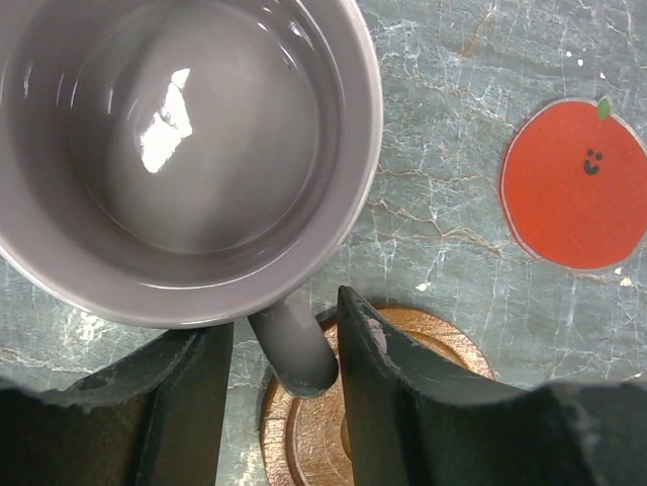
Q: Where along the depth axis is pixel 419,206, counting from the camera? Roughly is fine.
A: 8 inches.
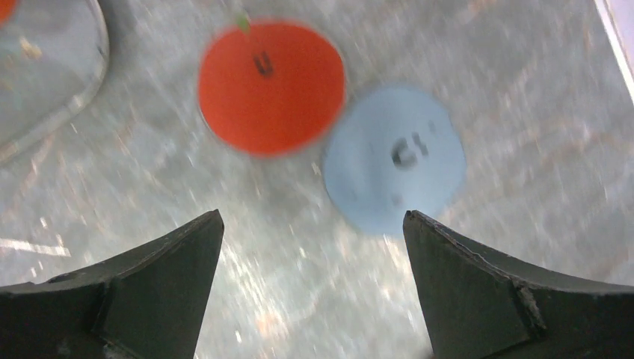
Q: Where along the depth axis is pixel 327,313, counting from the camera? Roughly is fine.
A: 8 inches.
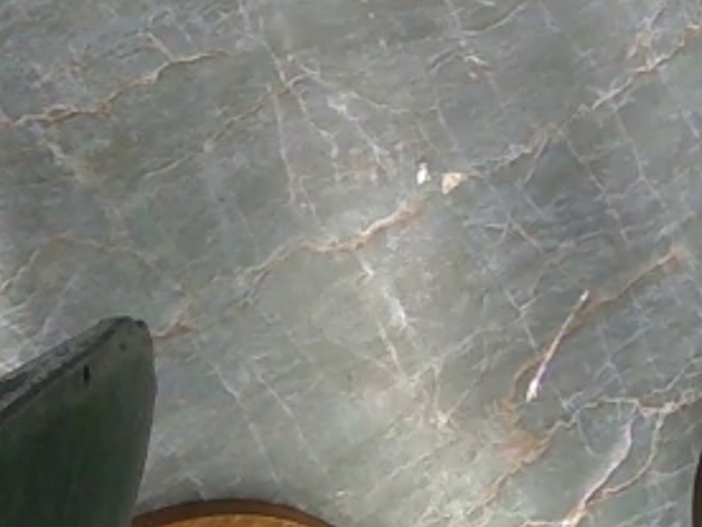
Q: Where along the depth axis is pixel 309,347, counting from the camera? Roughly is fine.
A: 11 inches.
